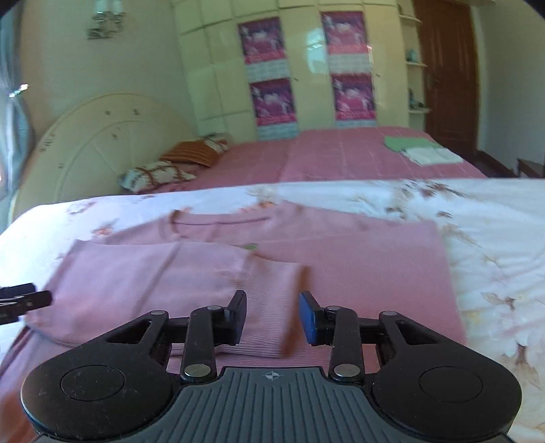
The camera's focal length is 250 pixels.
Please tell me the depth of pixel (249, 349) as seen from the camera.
About 17.4 cm

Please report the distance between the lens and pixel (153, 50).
About 145.3 cm

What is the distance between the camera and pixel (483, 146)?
About 222.4 cm

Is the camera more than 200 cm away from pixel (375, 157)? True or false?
False

